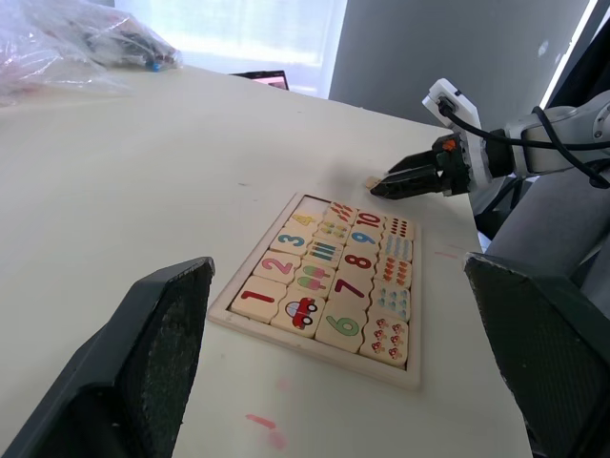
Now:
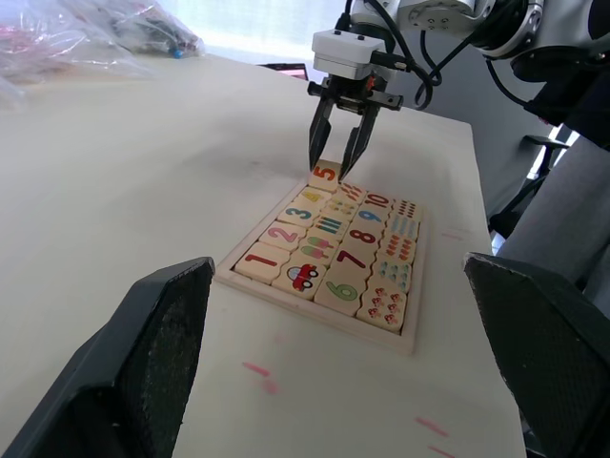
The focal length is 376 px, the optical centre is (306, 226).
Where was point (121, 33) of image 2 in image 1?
[95, 48]
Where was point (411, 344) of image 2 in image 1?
[417, 379]
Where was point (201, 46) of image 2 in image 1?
[179, 57]
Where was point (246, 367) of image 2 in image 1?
[251, 420]
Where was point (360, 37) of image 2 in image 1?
moved
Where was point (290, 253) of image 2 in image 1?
[286, 286]
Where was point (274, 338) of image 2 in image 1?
[278, 383]
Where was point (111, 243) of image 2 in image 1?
[98, 287]
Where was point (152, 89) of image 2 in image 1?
[131, 107]
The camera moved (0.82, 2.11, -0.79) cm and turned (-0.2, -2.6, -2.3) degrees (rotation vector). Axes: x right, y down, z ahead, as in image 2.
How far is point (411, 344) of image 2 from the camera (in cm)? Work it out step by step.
Match in image 1: (417, 379)
Lens distortion: small
Without the rotation = (417, 379) rotated by (0.2, 2.6, 2.3) degrees = (429, 384)
Shift in y = 384 − 344 = 40 px
Pixels from centre = 384 − 226 = 158 px
Depth = (focal length × move down − pixels from centre × move ahead) ÷ shift = (376 × 2.11 − 158 × (-0.79)) ÷ 40 = (793.36 − (-124.82)) ÷ 40 = 918.18 ÷ 40 = 23.0 cm
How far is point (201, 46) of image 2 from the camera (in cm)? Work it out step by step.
Match in image 1: (179, 57)
Lens distortion: small
Without the rotation = (179, 57) rotated by (0.2, 2.6, 2.3) degrees = (204, 53)
Shift in y = 53 − 46 = 7 px, too small to triangulate
Depth ≈ 79.1 cm
